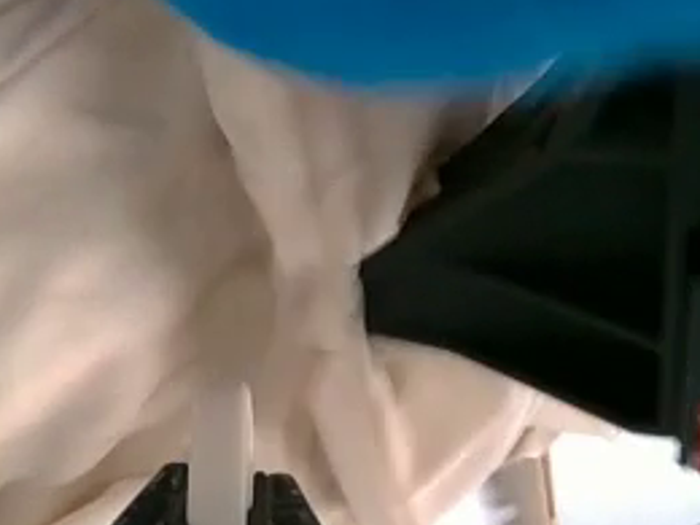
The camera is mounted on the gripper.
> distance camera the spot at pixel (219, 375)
Approximately 272 mm
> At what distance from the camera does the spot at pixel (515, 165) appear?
Approximately 195 mm
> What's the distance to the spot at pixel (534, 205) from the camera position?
Approximately 202 mm
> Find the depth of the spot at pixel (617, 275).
Approximately 203 mm
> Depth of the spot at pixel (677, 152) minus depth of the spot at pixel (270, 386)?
Approximately -83 mm
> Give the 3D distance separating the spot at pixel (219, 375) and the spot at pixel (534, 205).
Approximately 106 mm
